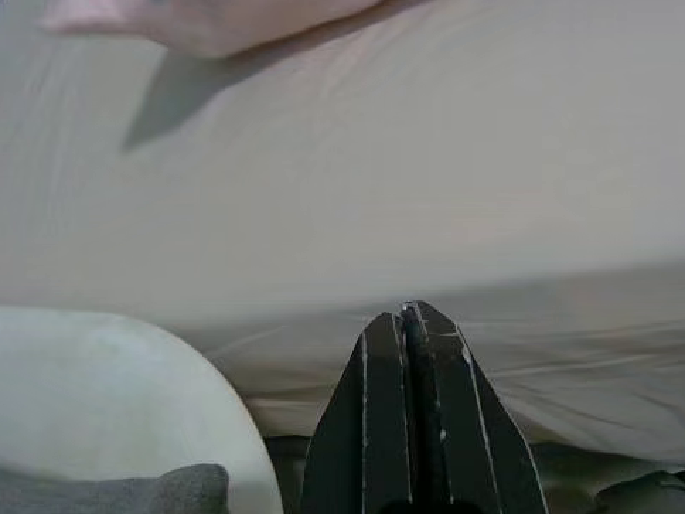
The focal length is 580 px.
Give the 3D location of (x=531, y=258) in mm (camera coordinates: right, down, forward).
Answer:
(78, 1, 234)

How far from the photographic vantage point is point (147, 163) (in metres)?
0.383

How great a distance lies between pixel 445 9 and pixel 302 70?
0.300ft

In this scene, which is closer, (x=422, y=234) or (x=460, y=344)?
(x=460, y=344)

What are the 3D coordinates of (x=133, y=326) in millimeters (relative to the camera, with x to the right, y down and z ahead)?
(-109, 36, 304)

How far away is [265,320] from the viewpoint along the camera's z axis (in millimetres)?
291

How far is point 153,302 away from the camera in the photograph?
0.319 meters

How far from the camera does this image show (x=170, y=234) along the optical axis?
0.338 meters

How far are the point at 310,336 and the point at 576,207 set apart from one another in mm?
137

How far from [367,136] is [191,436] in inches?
6.68

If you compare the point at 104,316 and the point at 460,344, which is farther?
the point at 104,316

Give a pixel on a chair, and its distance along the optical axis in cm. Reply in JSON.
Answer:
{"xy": [78, 384], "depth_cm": 30.3}

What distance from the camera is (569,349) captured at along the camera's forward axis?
250mm

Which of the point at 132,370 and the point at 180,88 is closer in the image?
the point at 132,370

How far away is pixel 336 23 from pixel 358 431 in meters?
0.324

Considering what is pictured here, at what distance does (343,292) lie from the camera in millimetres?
270

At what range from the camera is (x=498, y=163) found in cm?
25.7

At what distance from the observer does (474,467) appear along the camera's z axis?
0.066 metres
